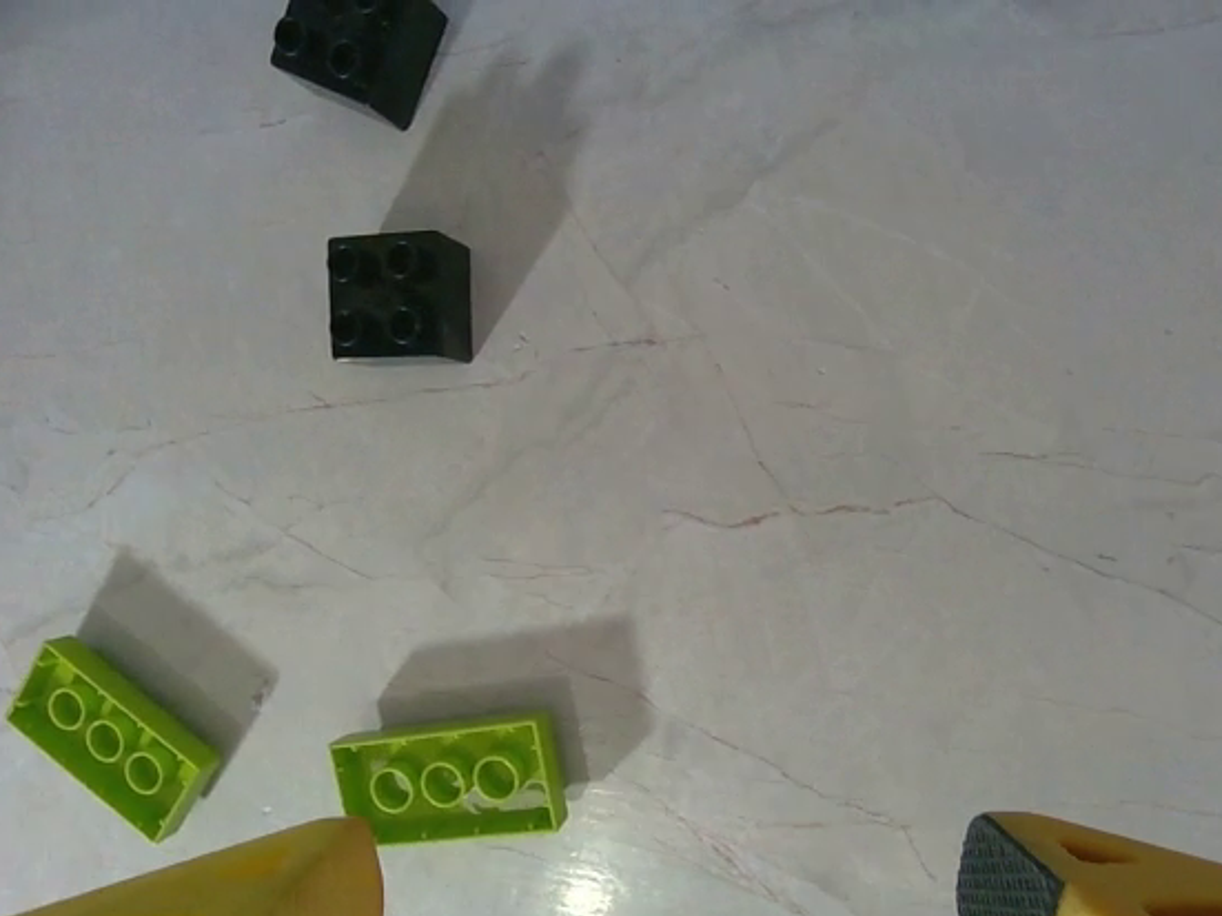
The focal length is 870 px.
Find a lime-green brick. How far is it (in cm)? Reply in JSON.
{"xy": [98, 726], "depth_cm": 26.4}
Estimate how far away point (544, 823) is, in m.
0.235
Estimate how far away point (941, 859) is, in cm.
22.6
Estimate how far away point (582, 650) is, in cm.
24.1
